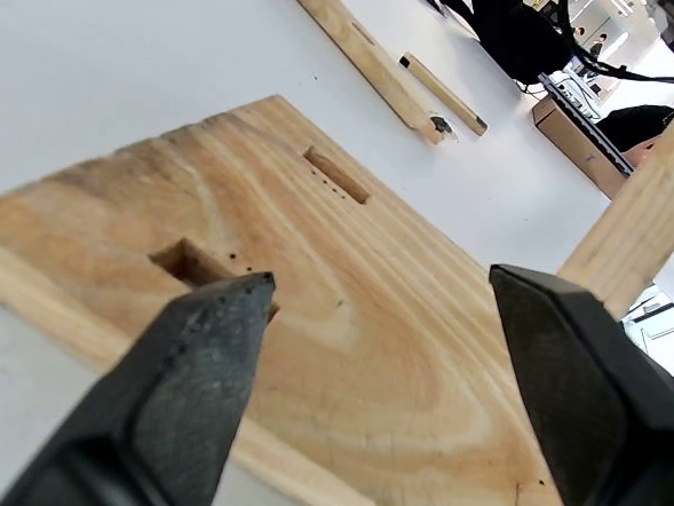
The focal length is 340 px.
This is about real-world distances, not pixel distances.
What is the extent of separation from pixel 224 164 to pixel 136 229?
0.166ft

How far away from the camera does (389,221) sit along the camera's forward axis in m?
0.194

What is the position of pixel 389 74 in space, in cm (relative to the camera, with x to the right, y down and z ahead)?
(5.0, -16.6, 32.8)

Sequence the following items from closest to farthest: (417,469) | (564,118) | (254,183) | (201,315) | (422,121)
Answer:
1. (201,315)
2. (417,469)
3. (254,183)
4. (422,121)
5. (564,118)

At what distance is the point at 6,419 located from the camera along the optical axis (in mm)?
92

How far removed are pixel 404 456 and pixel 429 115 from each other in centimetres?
29.8

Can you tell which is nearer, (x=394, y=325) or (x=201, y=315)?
(x=201, y=315)

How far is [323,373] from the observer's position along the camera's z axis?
0.110 meters

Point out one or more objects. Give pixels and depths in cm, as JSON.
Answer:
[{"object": "seat board", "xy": [355, 260], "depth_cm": 15.6}]

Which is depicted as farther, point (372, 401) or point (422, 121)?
point (422, 121)

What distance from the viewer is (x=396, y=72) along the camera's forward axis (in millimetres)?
335

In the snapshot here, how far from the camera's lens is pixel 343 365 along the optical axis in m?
0.116

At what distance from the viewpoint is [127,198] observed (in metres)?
0.115

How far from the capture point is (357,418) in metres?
0.106

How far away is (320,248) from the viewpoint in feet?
0.485

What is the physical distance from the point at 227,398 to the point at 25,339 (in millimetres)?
68

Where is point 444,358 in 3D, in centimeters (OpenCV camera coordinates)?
(4.7, 4.6, 14.5)

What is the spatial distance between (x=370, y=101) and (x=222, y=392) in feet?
1.051
